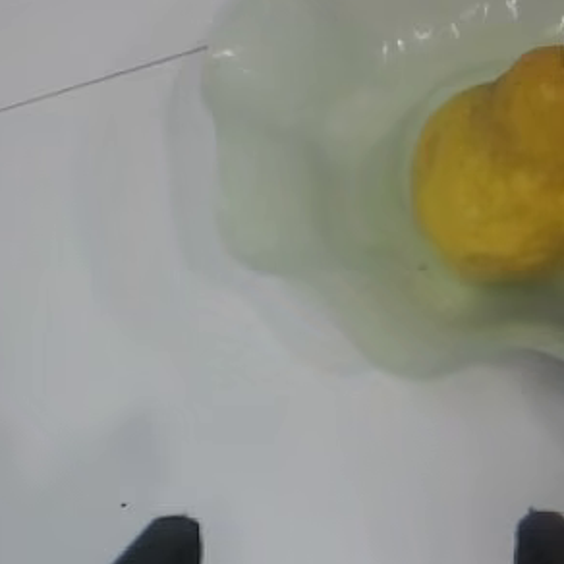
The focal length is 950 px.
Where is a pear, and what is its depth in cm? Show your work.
Location: (526, 169)
Edges: (485, 84), (561, 268)
Size in pixels = sqrt((561 - 485)^2 + (268 - 84)^2) = 199 px
Physical size: about 6.7 cm
Depth = focal length * physical size / size in pixels = 950 * 6.7 / 199 = 32.0 cm
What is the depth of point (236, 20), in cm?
35.7
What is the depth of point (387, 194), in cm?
37.8
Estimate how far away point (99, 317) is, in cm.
38.3
